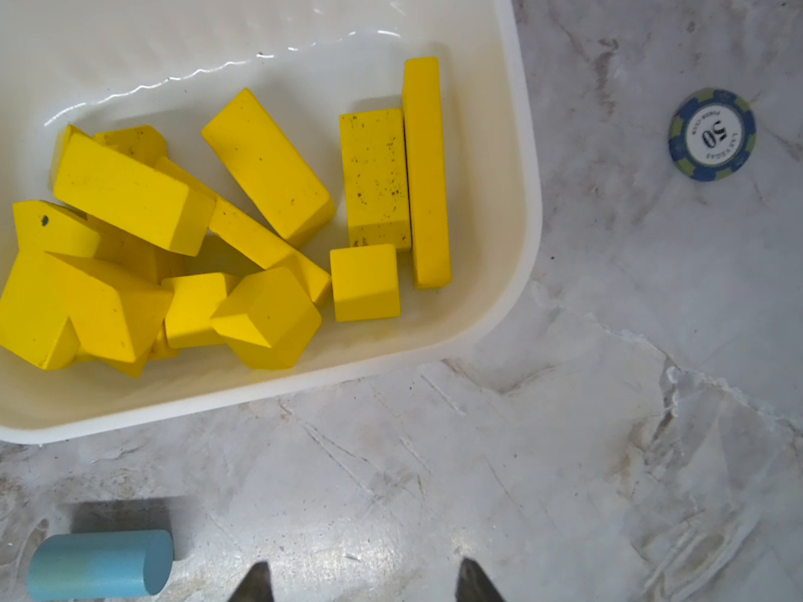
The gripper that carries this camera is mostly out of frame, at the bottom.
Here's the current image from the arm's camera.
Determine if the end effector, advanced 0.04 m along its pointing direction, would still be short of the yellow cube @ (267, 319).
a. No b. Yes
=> b
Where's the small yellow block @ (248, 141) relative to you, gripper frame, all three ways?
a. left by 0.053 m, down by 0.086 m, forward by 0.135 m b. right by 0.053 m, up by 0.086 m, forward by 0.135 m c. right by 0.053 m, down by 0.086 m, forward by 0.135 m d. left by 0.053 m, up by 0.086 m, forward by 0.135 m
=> d
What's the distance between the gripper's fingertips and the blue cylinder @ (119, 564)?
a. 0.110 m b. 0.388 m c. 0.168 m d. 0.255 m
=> c
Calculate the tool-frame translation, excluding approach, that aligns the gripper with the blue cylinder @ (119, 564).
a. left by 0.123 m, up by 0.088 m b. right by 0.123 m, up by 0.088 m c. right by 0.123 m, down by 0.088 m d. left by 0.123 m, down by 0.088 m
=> d
